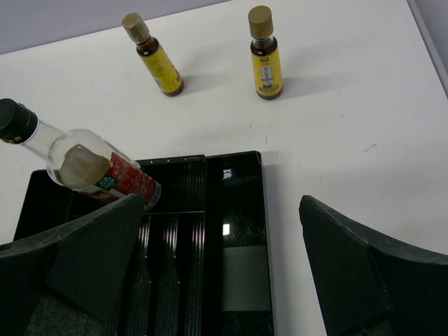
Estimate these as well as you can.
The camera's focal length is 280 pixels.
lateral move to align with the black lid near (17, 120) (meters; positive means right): -0.16
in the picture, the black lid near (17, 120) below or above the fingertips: above
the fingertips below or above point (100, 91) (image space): below
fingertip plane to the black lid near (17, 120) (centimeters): 8
